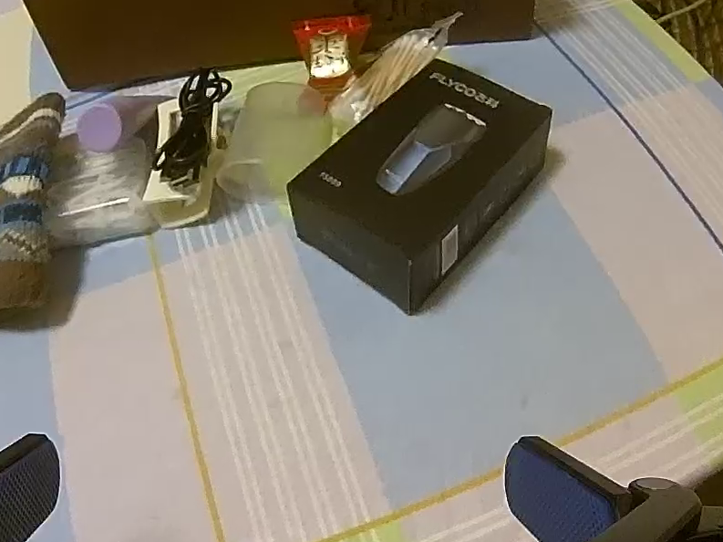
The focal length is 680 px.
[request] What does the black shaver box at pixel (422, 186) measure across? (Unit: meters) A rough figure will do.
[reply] 0.09 meters
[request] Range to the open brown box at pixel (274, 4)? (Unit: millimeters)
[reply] 415 millimeters
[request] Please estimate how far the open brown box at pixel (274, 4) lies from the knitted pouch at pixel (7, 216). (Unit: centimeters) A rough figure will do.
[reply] 21 centimeters
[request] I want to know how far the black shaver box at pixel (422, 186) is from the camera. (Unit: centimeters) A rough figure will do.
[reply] 32 centimeters
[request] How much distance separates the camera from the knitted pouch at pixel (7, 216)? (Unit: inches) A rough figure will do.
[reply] 14 inches
